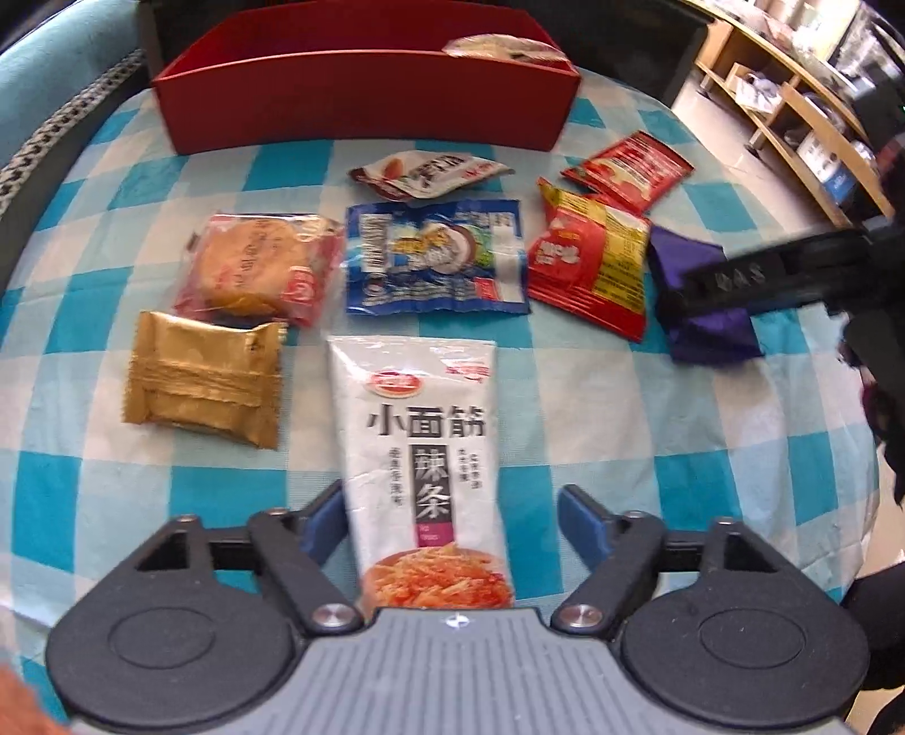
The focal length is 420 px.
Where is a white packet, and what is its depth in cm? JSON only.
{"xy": [425, 453], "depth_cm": 15.1}
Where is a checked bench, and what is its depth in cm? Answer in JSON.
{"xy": [707, 441], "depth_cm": 19.4}
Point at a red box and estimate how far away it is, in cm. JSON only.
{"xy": [362, 102], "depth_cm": 21.9}
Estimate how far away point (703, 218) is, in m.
0.270
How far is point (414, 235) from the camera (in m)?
0.195
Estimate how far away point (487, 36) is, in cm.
20.6
